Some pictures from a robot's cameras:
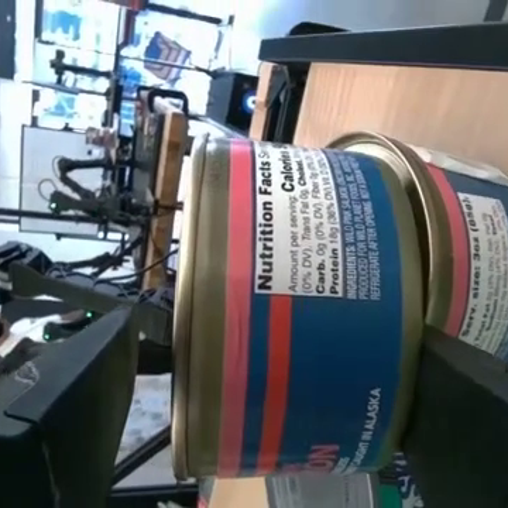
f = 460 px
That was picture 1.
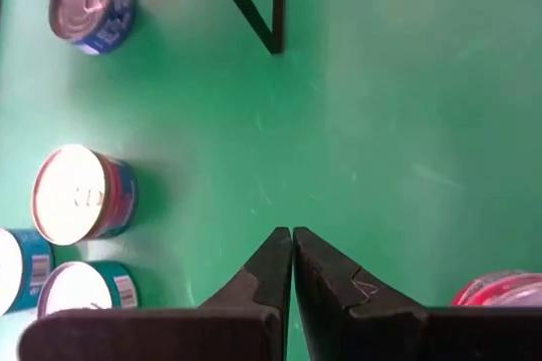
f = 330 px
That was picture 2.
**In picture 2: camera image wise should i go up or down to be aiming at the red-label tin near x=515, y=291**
down

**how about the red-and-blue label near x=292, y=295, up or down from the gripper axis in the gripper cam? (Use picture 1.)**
up

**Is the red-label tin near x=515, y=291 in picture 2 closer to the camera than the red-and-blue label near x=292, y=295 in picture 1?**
no

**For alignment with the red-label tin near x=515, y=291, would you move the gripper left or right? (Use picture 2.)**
right

